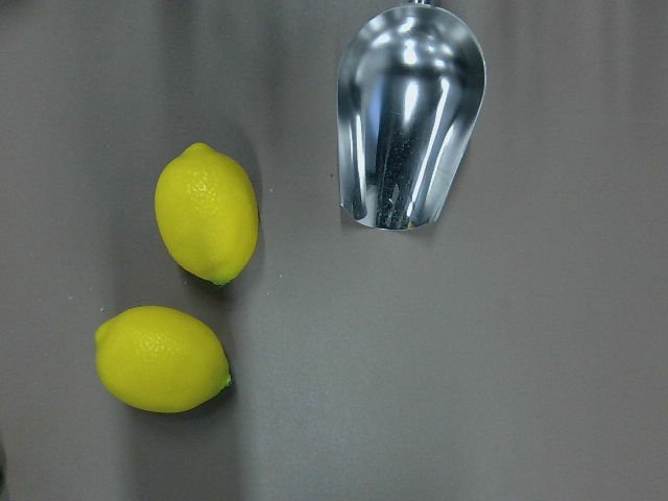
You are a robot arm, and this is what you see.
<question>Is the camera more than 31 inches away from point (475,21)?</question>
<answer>nope</answer>
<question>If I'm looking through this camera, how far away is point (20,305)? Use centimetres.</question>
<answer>36.1</answer>
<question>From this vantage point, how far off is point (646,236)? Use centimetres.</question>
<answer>37.1</answer>
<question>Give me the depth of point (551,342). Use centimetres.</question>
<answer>37.6</answer>
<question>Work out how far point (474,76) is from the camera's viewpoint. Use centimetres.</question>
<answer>31.8</answer>
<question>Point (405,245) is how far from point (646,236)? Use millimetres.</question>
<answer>187</answer>
